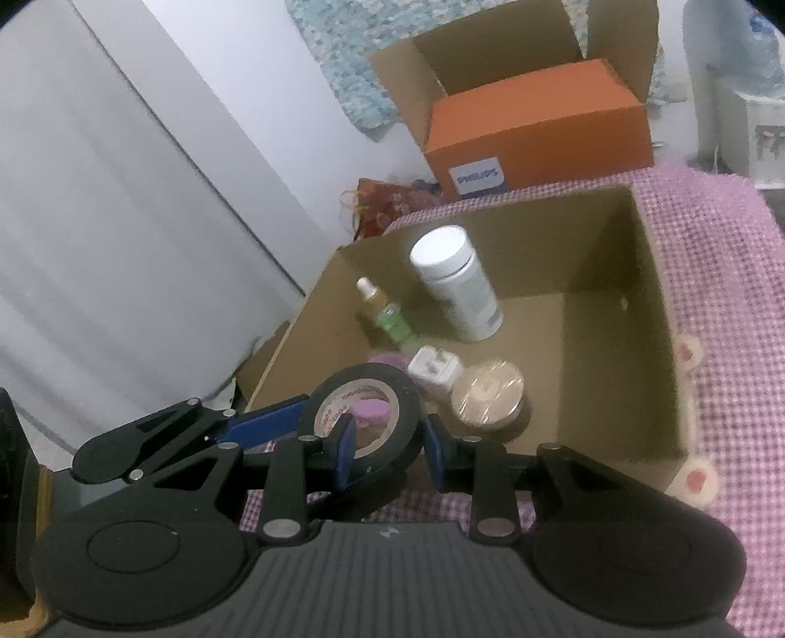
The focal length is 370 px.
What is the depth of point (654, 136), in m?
0.919
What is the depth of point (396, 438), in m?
0.128
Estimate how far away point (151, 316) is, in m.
0.952
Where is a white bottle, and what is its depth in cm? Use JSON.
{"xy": [442, 257], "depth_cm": 28.0}
